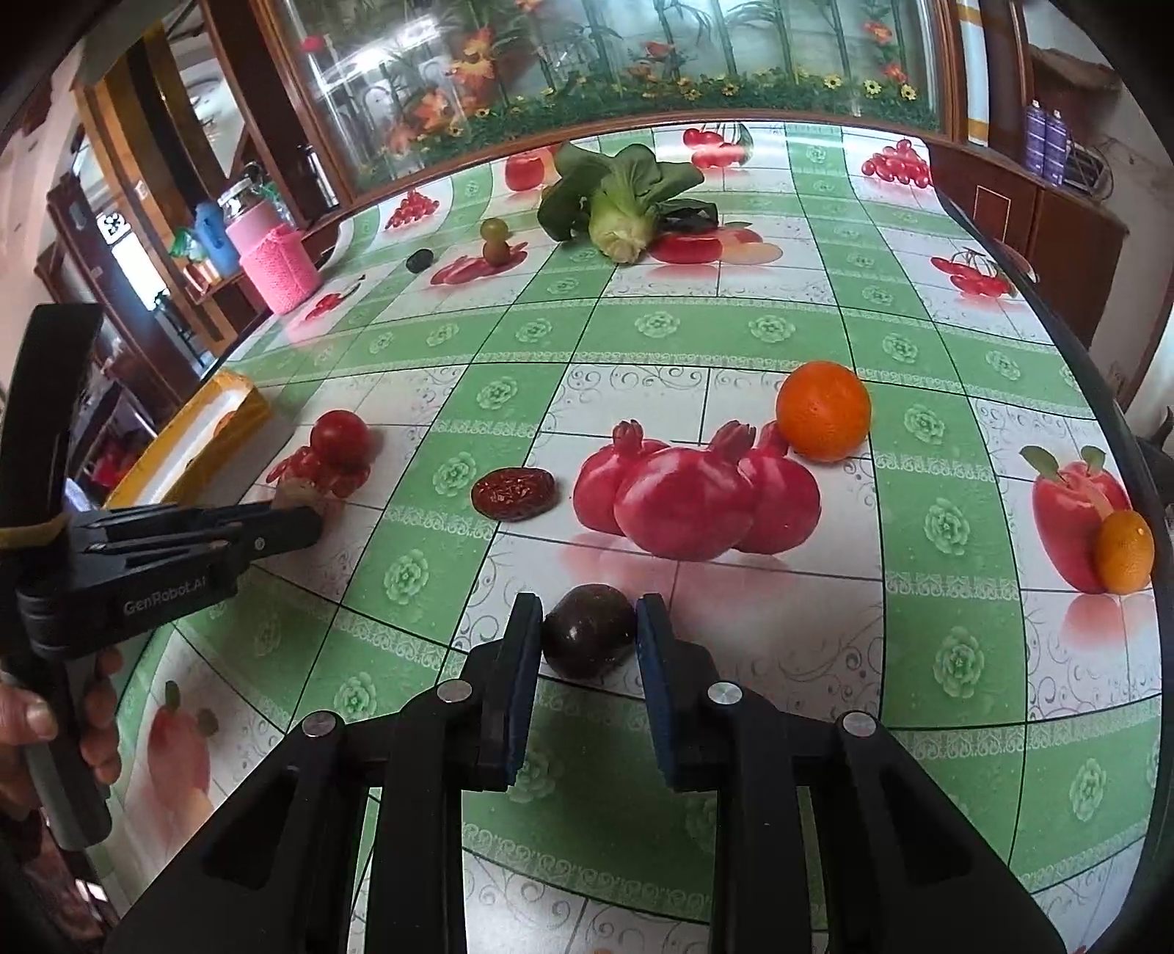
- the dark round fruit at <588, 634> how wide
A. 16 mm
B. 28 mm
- B
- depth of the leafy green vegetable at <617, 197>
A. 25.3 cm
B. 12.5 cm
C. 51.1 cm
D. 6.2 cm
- A
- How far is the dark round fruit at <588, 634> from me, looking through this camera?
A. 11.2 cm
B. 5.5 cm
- A
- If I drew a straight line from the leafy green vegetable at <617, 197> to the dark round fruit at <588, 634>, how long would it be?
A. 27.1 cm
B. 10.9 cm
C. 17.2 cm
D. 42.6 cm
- A
